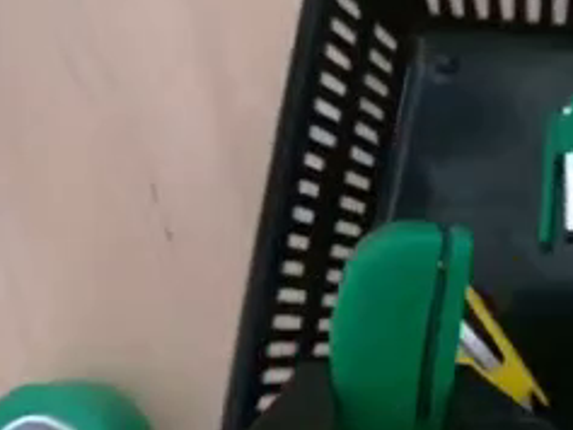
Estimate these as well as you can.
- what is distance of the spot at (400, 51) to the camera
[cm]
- about 22.8 centimeters
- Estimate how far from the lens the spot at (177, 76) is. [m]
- about 0.266 meters
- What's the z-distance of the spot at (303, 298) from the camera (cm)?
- about 20.4 centimeters
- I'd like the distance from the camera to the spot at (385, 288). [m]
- about 0.094 meters
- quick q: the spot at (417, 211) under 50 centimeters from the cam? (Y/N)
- Y
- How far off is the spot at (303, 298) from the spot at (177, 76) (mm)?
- about 100 millimeters
